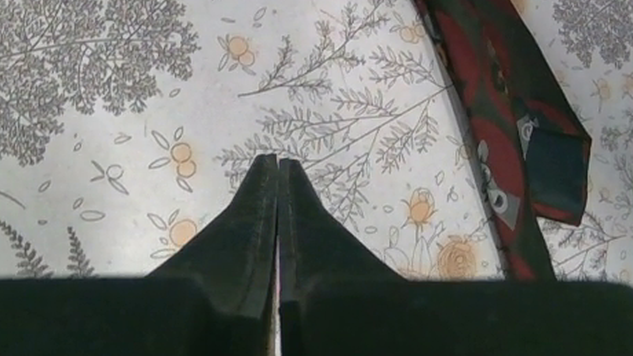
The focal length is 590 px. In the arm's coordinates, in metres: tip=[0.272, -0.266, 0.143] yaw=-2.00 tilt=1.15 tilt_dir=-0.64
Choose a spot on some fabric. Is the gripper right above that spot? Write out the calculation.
Fabric: pixel (46, 13)
Where the gripper would land: (158, 199)
Error right in the picture ≈ -0.055 m
Error up in the picture ≈ 0.080 m
Picture right, in the arm's axes = (cos(yaw), sin(yaw)) = (cos(-2.00), sin(-2.00)) = (-0.416, -0.909)
Picture up, in the arm's axes = (-sin(yaw), cos(yaw)) = (0.909, -0.416)
Move = error right · picture right + error up · picture up = -0.055 · (-0.416, -0.909) + 0.080 · (0.909, -0.416) = (0.096, 0.017) m
Goal = tip + move = (0.272, -0.266) + (0.096, 0.017) = (0.368, -0.249) m
Distance to move = √(0.096² + 0.017²) = 0.097 m
Lined up (within 0.02 m)? 0.097 ≥ 0.02, so no
